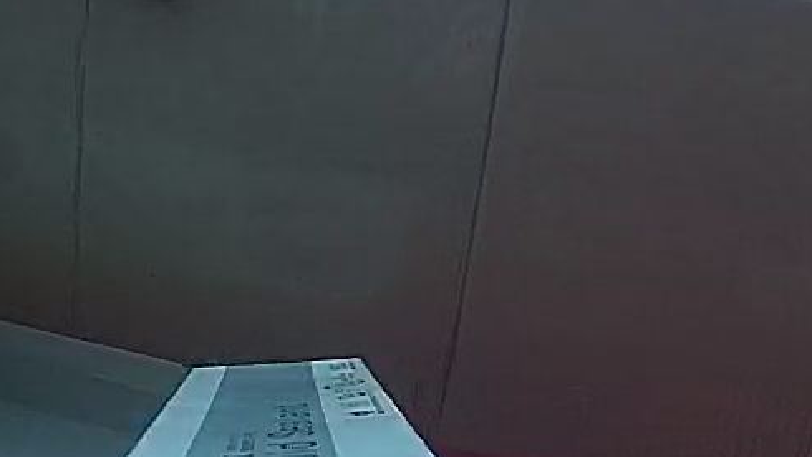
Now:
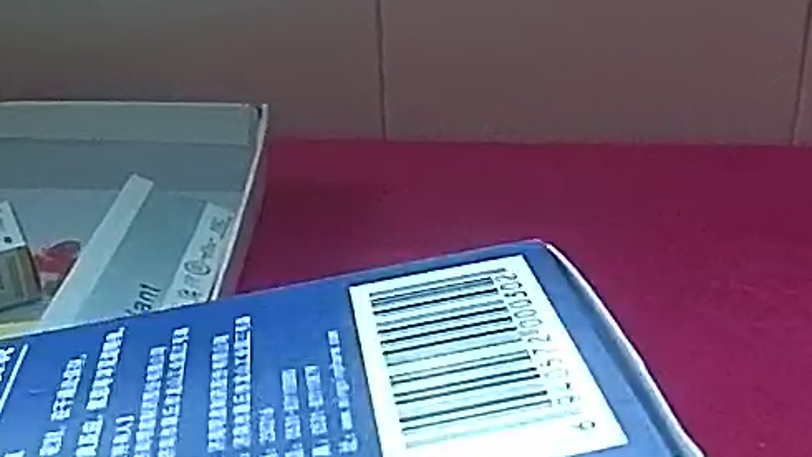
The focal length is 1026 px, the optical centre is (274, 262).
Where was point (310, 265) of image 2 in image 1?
out of view
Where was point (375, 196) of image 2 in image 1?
out of view
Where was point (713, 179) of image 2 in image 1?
out of view
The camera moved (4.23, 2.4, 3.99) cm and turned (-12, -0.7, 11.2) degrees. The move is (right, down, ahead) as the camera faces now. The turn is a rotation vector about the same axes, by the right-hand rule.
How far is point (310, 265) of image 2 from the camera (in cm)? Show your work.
Same point in image 1: out of view, so can't triangulate
Depth: about 40.0 cm
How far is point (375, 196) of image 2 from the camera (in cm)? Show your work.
Same point in image 1: out of view, so can't triangulate
Depth: about 44.0 cm
